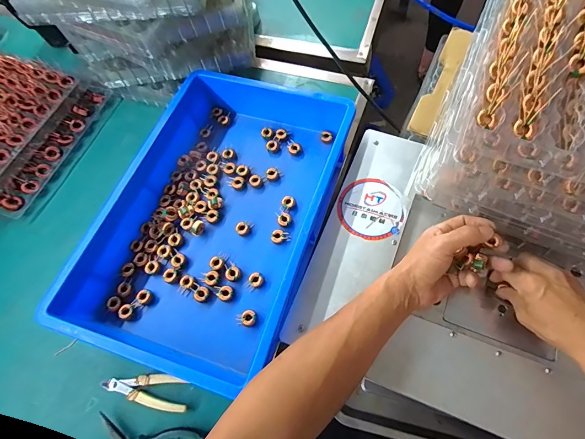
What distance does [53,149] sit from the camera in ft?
2.01

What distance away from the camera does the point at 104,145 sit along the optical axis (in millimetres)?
650

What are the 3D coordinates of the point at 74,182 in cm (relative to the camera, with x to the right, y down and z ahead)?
(-37.5, -6.5, 61.4)

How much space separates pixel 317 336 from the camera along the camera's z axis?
0.36 m

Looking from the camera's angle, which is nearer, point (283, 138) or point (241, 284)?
point (241, 284)

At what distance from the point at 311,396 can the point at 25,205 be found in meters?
0.55

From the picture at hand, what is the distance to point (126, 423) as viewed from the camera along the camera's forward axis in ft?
1.42

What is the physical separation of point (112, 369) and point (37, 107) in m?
0.47

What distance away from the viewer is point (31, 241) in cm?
57.0

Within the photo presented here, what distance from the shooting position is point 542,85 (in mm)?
320

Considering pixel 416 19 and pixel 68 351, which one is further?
pixel 416 19

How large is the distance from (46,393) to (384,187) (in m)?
0.53

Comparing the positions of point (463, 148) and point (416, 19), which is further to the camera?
point (416, 19)

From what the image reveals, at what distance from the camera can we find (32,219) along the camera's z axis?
1.917 feet

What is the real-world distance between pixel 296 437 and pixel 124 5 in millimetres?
572

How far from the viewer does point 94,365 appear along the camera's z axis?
467 millimetres

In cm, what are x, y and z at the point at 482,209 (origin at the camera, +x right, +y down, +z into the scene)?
(26.5, -1.4, 43.7)

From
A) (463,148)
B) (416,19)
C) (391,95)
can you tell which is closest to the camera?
(463,148)

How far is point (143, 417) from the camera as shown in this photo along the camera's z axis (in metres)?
0.43

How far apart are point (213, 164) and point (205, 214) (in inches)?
3.56

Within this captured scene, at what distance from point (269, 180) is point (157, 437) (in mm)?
375

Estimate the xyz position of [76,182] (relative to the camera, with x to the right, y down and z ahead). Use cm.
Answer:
(-37.1, -6.4, 61.4)

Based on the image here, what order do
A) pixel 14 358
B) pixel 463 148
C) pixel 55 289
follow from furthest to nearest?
pixel 14 358
pixel 55 289
pixel 463 148
